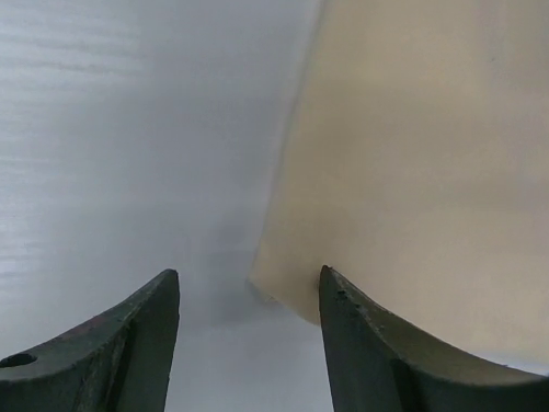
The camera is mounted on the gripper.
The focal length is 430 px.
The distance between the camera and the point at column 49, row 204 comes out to fourteen centimetres.
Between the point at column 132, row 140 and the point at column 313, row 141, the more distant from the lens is the point at column 313, row 141.
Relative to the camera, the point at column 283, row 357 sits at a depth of nineteen centimetres.
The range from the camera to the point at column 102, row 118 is fourteen centimetres.
